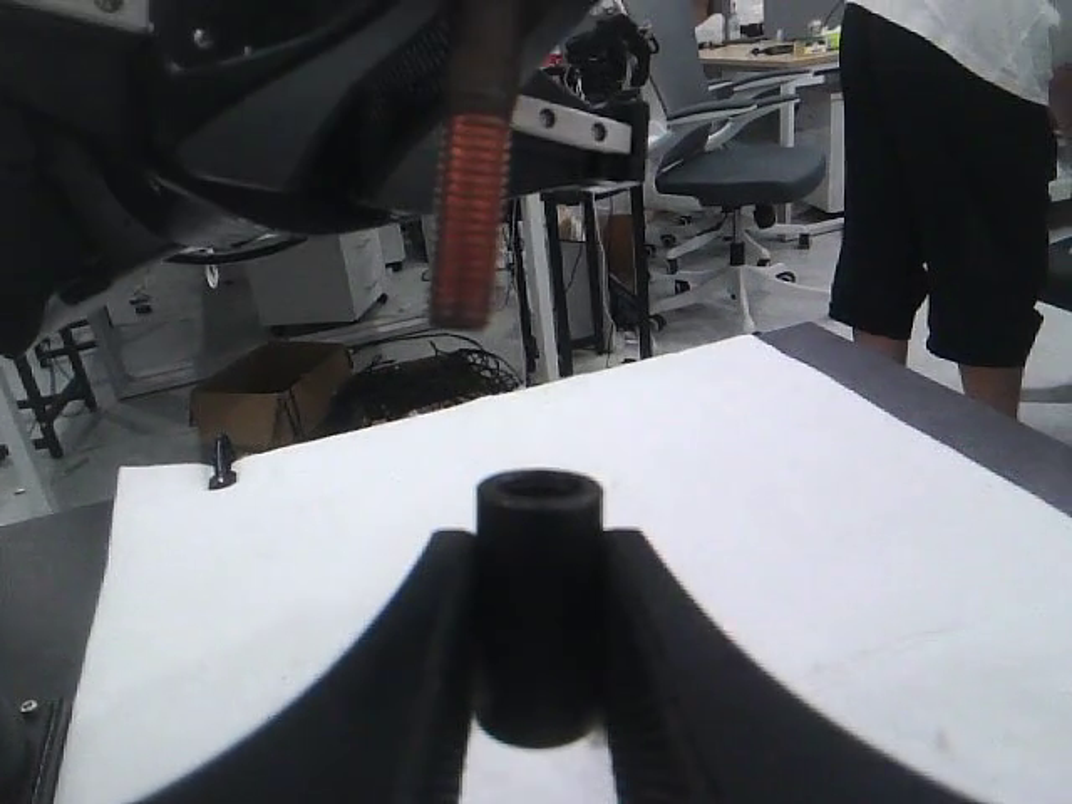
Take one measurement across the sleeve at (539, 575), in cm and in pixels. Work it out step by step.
Real size ≈ 3.6 cm
Opposite edges: (539, 469), (539, 747)
Apparent size = 747 - 469 = 278 px
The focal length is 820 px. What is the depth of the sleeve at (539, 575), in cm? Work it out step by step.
Distance from the camera = focal length · real size / apparent size = 820 · 3.6 / 278 = 10.6 cm
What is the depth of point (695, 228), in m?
3.180
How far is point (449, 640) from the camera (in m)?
0.089
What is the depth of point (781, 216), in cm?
327.5
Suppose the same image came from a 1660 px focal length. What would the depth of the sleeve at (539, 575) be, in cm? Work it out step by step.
Distance from the camera = focal length · real size / apparent size = 1660 · 3.6 / 278 = 21.5 cm
